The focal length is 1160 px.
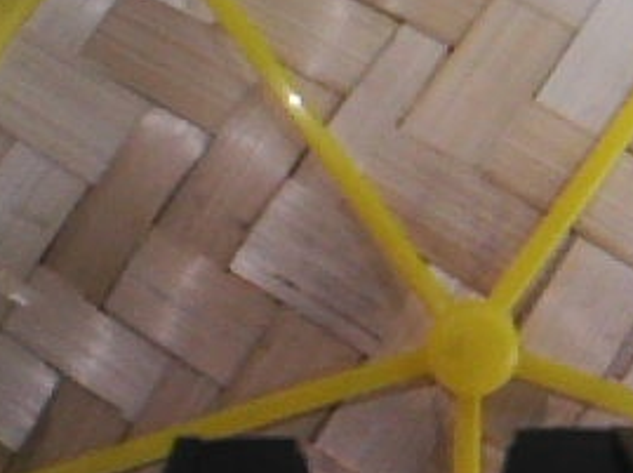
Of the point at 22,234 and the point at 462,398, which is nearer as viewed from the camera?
the point at 462,398

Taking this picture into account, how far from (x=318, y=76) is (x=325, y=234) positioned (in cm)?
2.7

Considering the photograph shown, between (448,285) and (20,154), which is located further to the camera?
(20,154)

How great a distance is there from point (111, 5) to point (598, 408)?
0.346 ft

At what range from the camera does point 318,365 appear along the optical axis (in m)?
0.181

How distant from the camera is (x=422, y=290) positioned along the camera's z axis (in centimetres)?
17.7

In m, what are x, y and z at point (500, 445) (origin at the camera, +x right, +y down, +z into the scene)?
(0.028, 0.032, 0.177)

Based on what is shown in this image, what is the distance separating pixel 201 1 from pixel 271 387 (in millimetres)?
66

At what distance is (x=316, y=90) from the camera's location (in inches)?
7.47

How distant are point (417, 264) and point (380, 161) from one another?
0.019 m

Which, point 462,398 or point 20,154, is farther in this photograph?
point 20,154

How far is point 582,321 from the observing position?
0.179 meters

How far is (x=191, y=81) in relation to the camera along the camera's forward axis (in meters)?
0.194

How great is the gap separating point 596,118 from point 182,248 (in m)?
0.070

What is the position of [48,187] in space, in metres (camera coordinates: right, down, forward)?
(-0.045, -0.008, 0.197)

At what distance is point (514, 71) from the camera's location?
188mm

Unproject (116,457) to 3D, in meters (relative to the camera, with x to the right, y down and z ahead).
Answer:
(-0.031, 0.035, 0.187)

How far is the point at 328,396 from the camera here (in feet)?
0.592

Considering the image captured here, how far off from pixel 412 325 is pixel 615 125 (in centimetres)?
4.7

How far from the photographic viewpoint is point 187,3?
198mm

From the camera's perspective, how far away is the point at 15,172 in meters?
0.199
